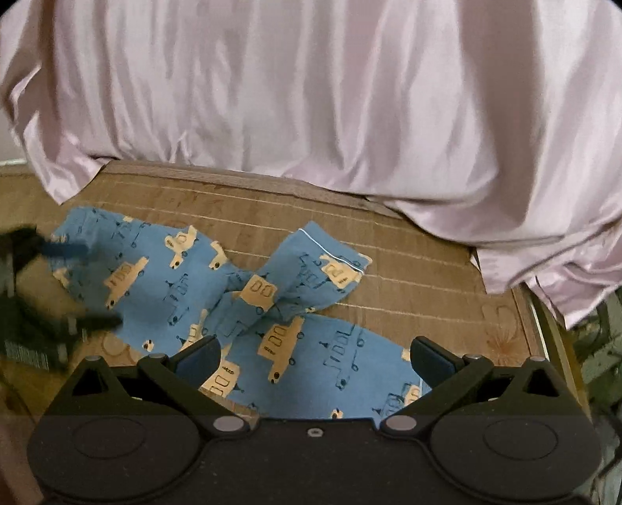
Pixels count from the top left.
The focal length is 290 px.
<question>How far does the point at (116, 338) lie from the point of view of this shot in cm? Return JSON.</question>
<answer>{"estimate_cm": 32.3}</answer>
<question>At what distance from the camera does the mat at (410, 272) appear in cm? Return JSON.</question>
<answer>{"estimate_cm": 48.7}</answer>
<question>So how far is the point at (430, 117) from the mat at (410, 272) in cm? Return JSON.</question>
<answer>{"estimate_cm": 26.8}</answer>
<question>does the point at (307, 281) sit closer to the lens than the point at (391, 196) does
Return JSON.</question>
<answer>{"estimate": true}</answer>
<question>Say the depth of the point at (141, 350). Report lengths in cm. Return JSON.</question>
<answer>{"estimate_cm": 32.2}</answer>
<question>Relative to the camera, is the point at (223, 298) farther off than the point at (213, 222)? Return JSON.</question>
<answer>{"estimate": false}</answer>
<question>Give the depth of the point at (430, 117) relative to the camera. Report lengths in cm. Return JSON.</question>
<answer>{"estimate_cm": 41.5}</answer>
